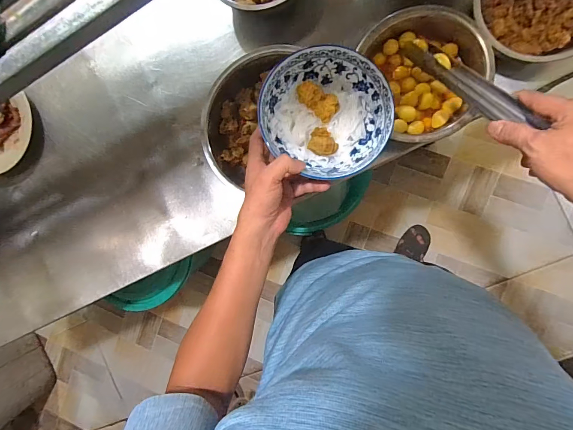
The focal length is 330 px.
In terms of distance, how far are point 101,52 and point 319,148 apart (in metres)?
0.518

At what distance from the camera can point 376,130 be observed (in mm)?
446

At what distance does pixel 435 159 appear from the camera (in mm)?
1257

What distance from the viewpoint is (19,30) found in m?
0.332

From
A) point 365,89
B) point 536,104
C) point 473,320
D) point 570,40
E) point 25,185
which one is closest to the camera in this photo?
point 473,320

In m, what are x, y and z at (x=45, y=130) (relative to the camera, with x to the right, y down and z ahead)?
(-0.535, -0.187, 0.670)

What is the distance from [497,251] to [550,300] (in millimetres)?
217

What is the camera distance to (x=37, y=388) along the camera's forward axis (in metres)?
1.426

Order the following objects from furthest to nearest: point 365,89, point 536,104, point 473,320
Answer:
point 365,89, point 536,104, point 473,320

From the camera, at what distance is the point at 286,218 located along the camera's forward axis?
0.436m

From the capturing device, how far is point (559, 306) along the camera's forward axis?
1.200 m

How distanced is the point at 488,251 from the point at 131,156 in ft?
4.024

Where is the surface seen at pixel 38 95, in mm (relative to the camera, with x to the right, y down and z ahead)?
(-529, -254, 644)

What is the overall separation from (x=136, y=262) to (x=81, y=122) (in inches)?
13.47

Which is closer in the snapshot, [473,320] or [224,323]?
[473,320]

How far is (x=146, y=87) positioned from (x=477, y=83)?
1.875 feet

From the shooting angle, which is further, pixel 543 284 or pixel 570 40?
pixel 543 284

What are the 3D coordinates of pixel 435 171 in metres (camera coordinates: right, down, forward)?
(0.545, -0.160, 1.269)

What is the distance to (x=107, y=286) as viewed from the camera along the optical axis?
68.2cm

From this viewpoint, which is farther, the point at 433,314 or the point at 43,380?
the point at 43,380

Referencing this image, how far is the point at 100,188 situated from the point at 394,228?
1029 millimetres

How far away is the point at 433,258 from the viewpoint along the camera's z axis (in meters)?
1.268

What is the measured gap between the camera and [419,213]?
1.281 metres
